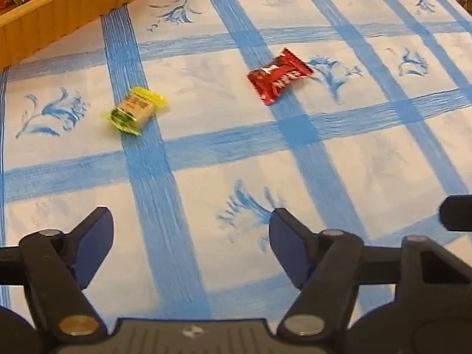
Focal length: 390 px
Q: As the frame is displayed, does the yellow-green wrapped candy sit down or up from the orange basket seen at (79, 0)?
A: down
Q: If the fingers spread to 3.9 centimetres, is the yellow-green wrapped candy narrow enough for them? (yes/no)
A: Yes
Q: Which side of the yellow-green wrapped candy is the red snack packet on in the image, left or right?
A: right
